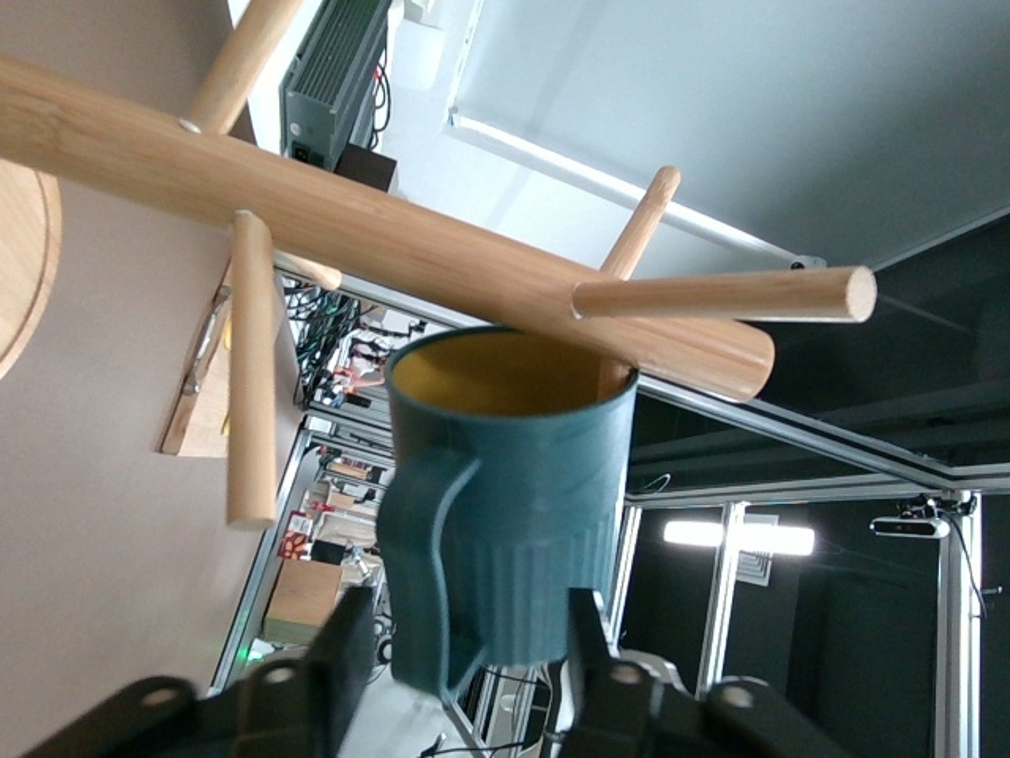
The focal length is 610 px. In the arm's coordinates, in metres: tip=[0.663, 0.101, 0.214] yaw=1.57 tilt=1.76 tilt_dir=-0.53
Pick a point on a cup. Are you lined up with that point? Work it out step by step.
Cup: at (499, 506)
Going straight down, the gripper lands at: (441, 611)
Gap right in the image ≈ 0.026 m
Gap up in the image ≈ -0.018 m (as if seen from straight overhead; perspective puts the point's pixel above the landing spot)
Image right, in the arm's axes = (cos(yaw), sin(yaw)) = (cos(1.57), sin(1.57)) = (0.001, 1.000)
Image up, in the arm's axes = (-sin(yaw), cos(yaw)) = (-1.000, 0.001)
Move = gap right · image right + gap up · image up = 0.026 · (0.001, 1.000) + (-0.018) · (-1.000, 0.001) = (0.018, 0.026) m
New position = tip + move = (0.663, 0.101) + (0.018, 0.026) = (0.681, 0.127) m
Length of the move = √(0.018² + 0.026²) = 0.032 m
Lined up (within 0.02 m)? 0.032 ≥ 0.02, so no
